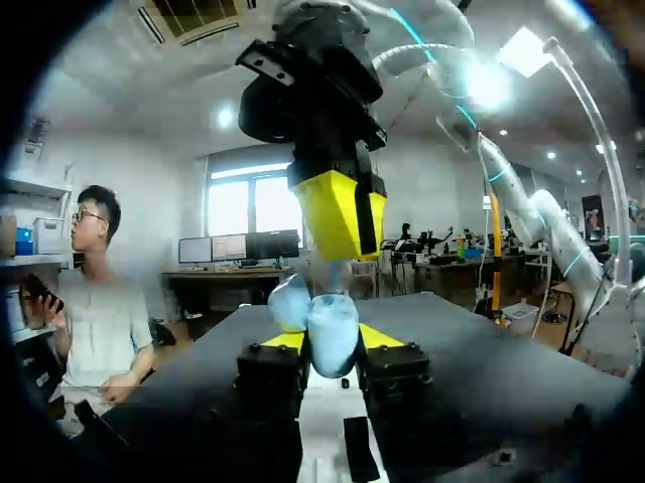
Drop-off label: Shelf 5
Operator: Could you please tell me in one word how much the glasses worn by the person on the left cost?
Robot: Unknown
Operator: Tell me which of the spot near (328, 326) and the spot at pixel (466, 200) is more distant from the lens.
Robot: the spot at pixel (466, 200)
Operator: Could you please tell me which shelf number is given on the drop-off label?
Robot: The drop-off label gives shelf 5.
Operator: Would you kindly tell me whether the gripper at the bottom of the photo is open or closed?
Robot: The gripper appears to be closed around a pale blue object.
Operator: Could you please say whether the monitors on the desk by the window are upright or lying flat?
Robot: The monitors are standing upright on the desk.
